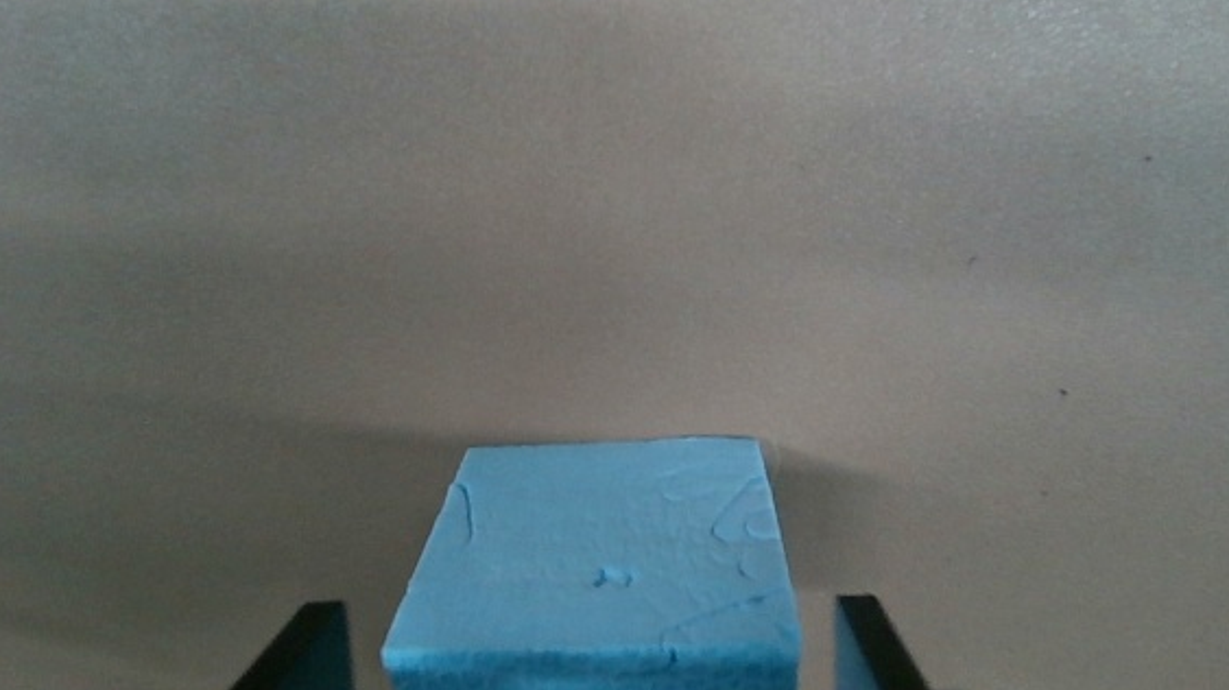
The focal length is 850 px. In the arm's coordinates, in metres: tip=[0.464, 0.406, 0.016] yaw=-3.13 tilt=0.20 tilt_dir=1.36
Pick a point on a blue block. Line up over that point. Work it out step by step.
Blue block: pixel (592, 647)
Going straight down, the gripper lands at: (593, 618)
Gap right in the image: about 0.005 m
Gap up in the image: about 0.027 m (measured in the arm's xy plane; from this camera angle, the point appears below the landing spot)
Image right, in the arm's axes = (cos(yaw), sin(yaw)) = (cos(-3.13), sin(-3.13)) = (-1.000, -0.012)
Image up, in the arm's axes = (-sin(yaw), cos(yaw)) = (0.012, -1.000)
Move = gap right * image right + gap up * image up = 0.005 * (-1.000, -0.012) + 0.027 * (0.012, -1.000) = (-0.005, -0.027) m
New position = tip + move = (0.464, 0.406) + (-0.005, -0.027) = (0.459, 0.379) m
Distance to move = sqrt((-0.005)^2 + (-0.027)^2) = 0.027 m
Lined up before moving (within 0.02 m)? 0.027 >= 0.02, so no
